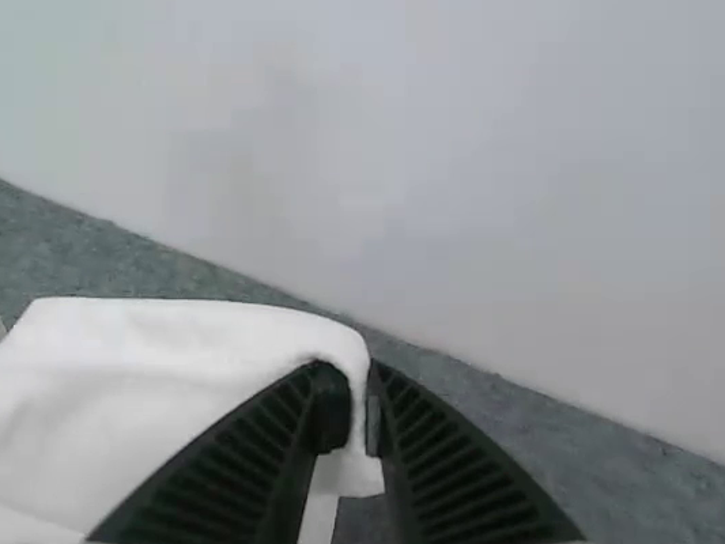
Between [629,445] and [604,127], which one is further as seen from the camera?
[629,445]

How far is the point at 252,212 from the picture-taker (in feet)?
1.658

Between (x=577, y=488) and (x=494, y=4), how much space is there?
35.8cm

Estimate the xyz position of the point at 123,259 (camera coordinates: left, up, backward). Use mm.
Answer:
(188, 10, -495)

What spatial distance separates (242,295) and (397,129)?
0.614 ft

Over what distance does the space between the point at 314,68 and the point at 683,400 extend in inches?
16.73

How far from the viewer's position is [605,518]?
463 mm

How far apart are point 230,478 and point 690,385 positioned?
533 mm

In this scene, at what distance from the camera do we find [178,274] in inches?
19.73

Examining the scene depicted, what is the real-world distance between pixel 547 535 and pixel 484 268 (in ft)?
1.363

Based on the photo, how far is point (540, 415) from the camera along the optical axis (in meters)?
0.509

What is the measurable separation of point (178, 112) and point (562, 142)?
0.275 m

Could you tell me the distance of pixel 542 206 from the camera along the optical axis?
1.445ft

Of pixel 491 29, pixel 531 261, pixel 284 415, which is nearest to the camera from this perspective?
pixel 284 415

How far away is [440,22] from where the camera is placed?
0.372m

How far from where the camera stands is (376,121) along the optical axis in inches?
16.77

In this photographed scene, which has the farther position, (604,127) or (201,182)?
(201,182)

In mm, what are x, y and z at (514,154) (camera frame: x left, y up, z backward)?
(-106, 82, -418)

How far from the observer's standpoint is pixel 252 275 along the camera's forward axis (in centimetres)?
52.3

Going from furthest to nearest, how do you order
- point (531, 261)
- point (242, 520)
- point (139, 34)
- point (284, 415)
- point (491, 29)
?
point (531, 261)
point (139, 34)
point (491, 29)
point (284, 415)
point (242, 520)

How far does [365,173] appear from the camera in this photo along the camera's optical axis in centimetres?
45.6

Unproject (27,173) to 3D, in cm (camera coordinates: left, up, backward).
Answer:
(27.7, 8.2, -52.6)

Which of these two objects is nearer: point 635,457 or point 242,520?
point 242,520
